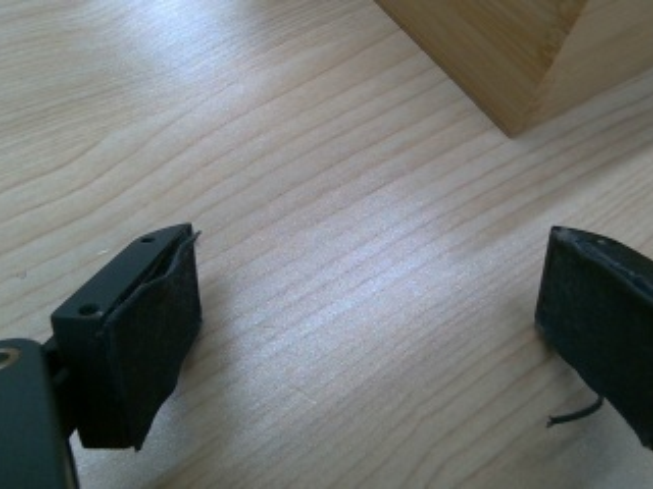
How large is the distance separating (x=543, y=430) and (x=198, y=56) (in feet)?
0.457

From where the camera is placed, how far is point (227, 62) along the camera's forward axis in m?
0.139

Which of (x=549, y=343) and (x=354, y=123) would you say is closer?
(x=549, y=343)

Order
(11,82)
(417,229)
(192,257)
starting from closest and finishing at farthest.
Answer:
1. (192,257)
2. (417,229)
3. (11,82)

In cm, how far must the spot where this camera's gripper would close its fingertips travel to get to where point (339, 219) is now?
1.5

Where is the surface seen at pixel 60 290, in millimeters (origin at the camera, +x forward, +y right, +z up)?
(105, -64, -11)

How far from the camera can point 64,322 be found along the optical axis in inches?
2.36

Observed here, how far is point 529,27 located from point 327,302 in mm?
80

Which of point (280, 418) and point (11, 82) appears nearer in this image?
point (280, 418)

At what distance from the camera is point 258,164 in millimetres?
122

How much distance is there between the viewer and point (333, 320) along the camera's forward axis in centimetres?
10.2

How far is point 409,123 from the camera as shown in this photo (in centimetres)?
12.8

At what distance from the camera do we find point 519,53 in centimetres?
10.9

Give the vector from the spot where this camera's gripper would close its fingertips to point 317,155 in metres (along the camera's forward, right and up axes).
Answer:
(0.009, -0.012, 0.032)

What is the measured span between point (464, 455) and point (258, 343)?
49 mm

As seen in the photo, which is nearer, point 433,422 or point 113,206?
point 433,422

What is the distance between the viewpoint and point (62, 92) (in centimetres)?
13.3

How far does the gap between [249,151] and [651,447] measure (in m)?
0.106

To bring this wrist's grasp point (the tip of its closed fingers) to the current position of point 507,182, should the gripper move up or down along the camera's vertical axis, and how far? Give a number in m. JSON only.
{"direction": "up", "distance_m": 0.024}

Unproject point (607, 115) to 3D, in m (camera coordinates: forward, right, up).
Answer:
(0.129, 0.082, 0.038)

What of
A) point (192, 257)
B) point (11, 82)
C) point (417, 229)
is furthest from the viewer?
point (11, 82)

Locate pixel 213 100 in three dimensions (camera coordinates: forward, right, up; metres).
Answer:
(0.132, -0.034, 0.043)

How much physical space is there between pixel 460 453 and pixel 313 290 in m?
0.046

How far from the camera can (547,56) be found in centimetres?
10.3

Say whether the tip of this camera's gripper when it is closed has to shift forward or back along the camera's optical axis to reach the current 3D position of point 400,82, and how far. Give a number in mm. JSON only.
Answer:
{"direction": "forward", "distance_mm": 22}

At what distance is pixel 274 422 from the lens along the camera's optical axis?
0.092m
